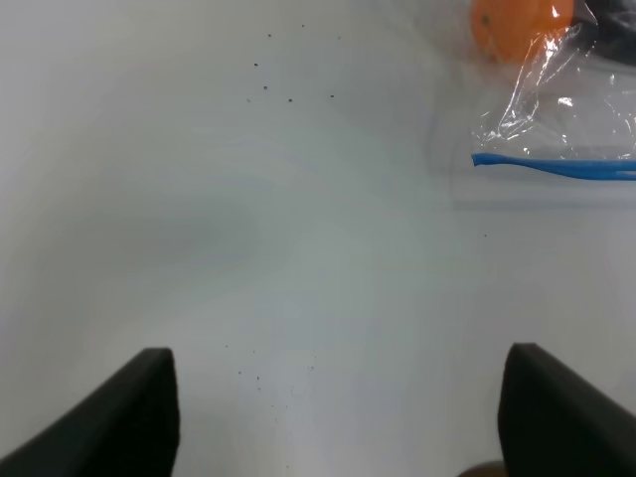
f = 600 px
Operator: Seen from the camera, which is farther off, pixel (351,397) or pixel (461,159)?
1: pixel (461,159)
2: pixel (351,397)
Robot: 1
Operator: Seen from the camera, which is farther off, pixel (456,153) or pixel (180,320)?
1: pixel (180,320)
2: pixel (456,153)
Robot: 2
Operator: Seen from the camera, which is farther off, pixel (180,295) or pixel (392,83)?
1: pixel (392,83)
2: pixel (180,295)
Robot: 1
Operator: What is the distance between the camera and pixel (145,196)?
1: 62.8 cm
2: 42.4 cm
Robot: 2
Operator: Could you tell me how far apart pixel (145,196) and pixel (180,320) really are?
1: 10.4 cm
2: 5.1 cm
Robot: 1
